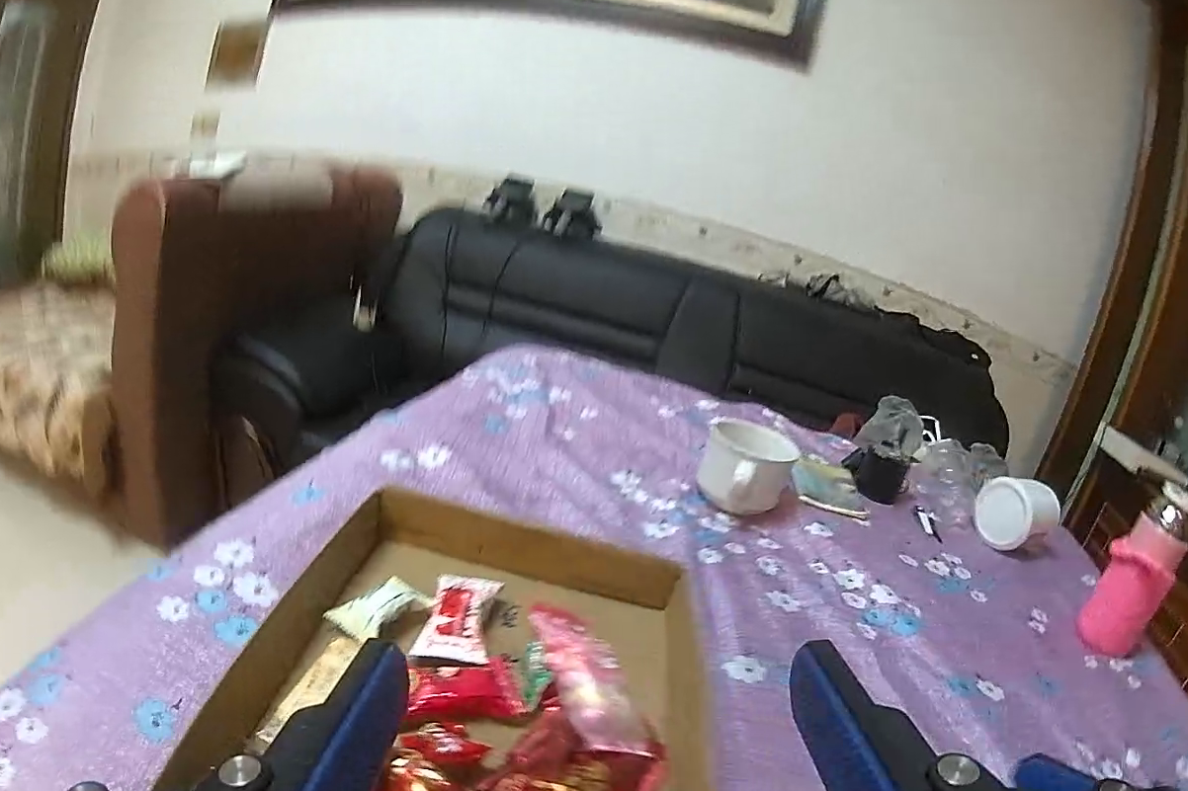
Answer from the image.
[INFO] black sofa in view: Yes
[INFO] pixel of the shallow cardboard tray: <528, 529>
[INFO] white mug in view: Yes
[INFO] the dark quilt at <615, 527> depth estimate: Not in view
